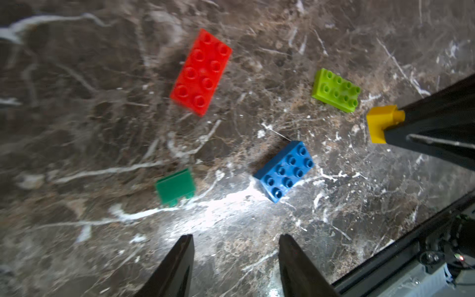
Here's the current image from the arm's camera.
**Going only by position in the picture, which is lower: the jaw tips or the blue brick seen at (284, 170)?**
the jaw tips

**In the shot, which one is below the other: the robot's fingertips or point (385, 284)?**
point (385, 284)

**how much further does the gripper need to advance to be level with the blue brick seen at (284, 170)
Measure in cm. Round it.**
8 cm

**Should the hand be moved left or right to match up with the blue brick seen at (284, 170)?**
right

